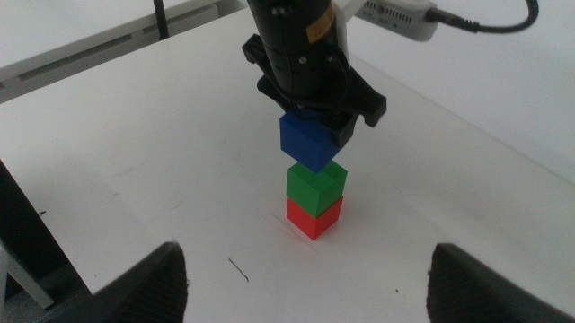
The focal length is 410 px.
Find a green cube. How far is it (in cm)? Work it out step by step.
Position in the image: (314, 188)
Edges: (297, 203), (333, 161)
Apparent size = sqrt((333 - 297)**2 + (203 - 161)**2) = 55 px
True size ~ 6.7 cm
Distance from the camera = focal length * true size / apparent size = 410 * 6.7 / 55 = 49.9 cm
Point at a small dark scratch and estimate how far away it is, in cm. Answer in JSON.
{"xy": [228, 258], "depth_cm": 50.6}
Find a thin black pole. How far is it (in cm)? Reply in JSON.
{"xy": [160, 19], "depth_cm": 84.9}
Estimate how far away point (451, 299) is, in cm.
10.4
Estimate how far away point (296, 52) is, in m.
0.285
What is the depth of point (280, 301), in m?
0.473
